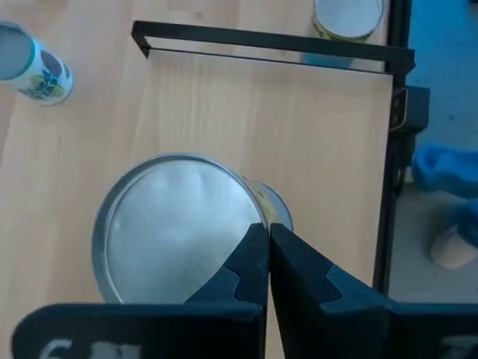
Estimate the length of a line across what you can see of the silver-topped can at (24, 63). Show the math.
True span ≈ 5.7 cm
Edge pixels: (7, 84), (40, 44)
Span in the image = √((40 - 7)² + (84 - 44)²) = 52 px
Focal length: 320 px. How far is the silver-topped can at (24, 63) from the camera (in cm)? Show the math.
Depth = focal length · true span / span in the image = 320 · 5.7 / 52 = 35.1 cm
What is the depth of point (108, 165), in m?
0.411
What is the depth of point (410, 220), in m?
1.108
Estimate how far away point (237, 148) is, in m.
0.253
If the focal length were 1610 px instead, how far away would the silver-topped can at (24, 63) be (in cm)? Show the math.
Depth = focal length · true span / span in the image = 1610 · 5.7 / 52 = 176.5 cm
